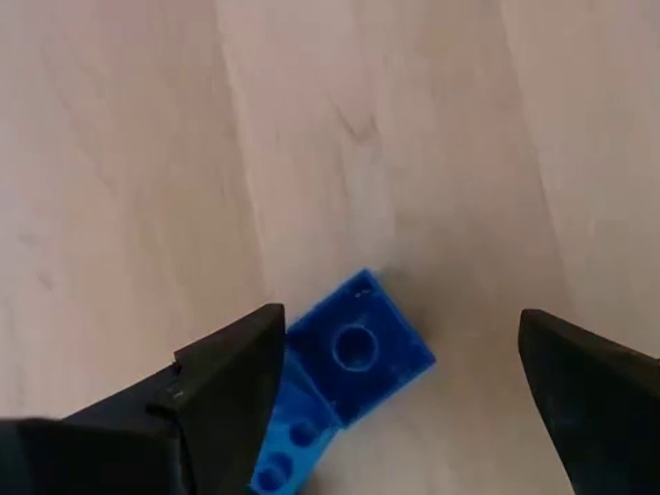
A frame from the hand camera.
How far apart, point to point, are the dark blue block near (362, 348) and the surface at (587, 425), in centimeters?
That's roughly 5.9 centimeters.
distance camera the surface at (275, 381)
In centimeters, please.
Roughly 9.6 centimeters from the viewpoint.
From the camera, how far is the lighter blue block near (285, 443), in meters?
Maybe 0.124 meters.
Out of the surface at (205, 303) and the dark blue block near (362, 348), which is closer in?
The dark blue block near (362, 348).
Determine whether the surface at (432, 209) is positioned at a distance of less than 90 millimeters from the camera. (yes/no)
no
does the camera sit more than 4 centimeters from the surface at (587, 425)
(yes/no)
yes
